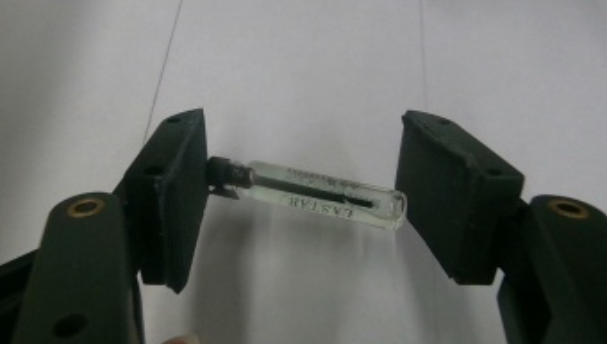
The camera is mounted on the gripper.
<question>Please tell me the depth of the point at 477,49 as seen from the camera. (in m) Leave out the unit.</question>
<answer>0.15</answer>
<question>how far between the point at 134,143 and the point at 166,104
(in m) Leave out the unit.</question>
<answer>0.02</answer>
<question>what is distance between the point at 91,184 and the point at 234,27
(in m) Leave out the unit.</question>
<answer>0.08</answer>
<question>From this vantage point, how far off is the point at 13,173 in m? Leave out the unit.</question>
<answer>0.11</answer>
<question>For the log: distance between the point at 477,49 and the point at 13,173 in m? Leave out the unit.</question>
<answer>0.17</answer>
<question>Depth of the point at 134,143 from the viewer in m? Leave out the unit.</question>
<answer>0.12</answer>
<question>Estimate the camera's range to the point at 91,184. (in m) Leave out the unit.</question>
<answer>0.12</answer>
<question>Tell me: the point at 279,227 or the point at 234,27, which is nearer the camera?</question>
<answer>point at 279,227</answer>
